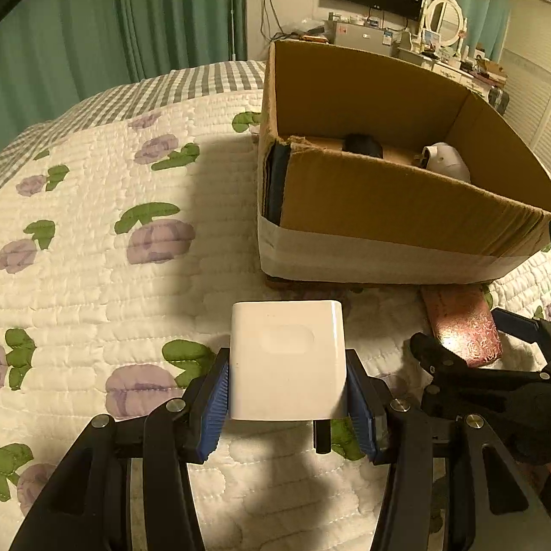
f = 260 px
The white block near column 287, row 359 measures 46 mm across.
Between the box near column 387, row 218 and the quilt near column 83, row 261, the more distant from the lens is the quilt.
